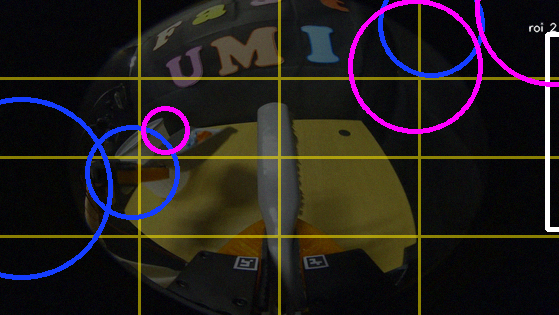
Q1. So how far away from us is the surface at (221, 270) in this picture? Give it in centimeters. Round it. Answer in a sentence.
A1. In this image, the depth of the surface at (221, 270) is roughly 5 cm.

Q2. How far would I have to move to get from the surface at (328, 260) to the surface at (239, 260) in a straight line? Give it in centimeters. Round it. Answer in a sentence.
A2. The distance separating the surface at (328, 260) and the surface at (239, 260) is roughly 5 cm.

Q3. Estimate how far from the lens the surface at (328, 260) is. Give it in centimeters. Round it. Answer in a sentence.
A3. The photo places the surface at (328, 260) at a depth of 6 cm.

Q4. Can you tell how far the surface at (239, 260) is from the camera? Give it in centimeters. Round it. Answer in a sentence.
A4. Looking through the camera, the surface at (239, 260) is about 6 cm away.

